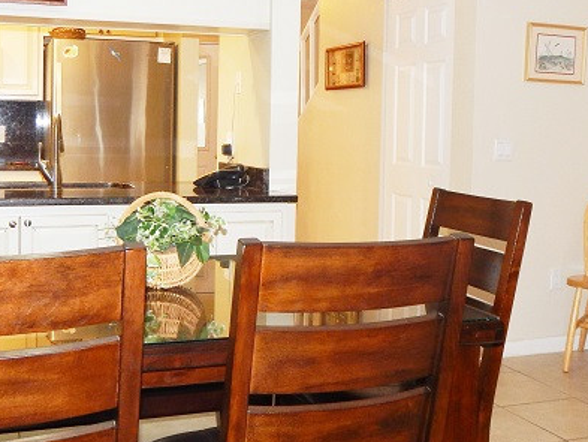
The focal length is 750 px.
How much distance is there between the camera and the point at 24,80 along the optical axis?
4818 millimetres

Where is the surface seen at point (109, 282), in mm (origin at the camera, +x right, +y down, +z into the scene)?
(-281, 93, 1134)

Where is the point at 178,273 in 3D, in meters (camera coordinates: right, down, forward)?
(-0.30, 0.13, 1.92)

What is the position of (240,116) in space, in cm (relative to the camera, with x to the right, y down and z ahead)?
(-30, -57, 404)

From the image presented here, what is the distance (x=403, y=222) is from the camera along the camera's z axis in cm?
488

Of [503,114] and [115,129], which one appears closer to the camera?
[503,114]

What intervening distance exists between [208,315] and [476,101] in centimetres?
275

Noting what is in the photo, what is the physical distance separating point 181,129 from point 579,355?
2868 mm

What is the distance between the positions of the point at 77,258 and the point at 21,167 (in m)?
4.19

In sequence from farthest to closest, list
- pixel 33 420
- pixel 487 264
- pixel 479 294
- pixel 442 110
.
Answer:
pixel 442 110 > pixel 479 294 > pixel 487 264 > pixel 33 420

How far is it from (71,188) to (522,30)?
2.57 meters

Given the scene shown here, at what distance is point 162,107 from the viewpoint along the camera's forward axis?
509 centimetres

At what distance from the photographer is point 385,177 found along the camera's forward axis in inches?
199

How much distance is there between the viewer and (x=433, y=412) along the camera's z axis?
1442 millimetres

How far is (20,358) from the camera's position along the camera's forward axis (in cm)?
111

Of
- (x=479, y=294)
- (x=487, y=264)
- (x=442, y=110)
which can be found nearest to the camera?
(x=487, y=264)

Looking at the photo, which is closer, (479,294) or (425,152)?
(479,294)

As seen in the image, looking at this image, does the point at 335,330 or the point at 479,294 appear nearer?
the point at 335,330

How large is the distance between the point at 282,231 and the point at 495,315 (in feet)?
5.28

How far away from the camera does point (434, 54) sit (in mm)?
4452

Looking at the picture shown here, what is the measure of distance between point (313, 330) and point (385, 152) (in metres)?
3.87

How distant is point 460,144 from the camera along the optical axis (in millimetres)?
4211

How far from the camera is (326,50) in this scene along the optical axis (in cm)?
579
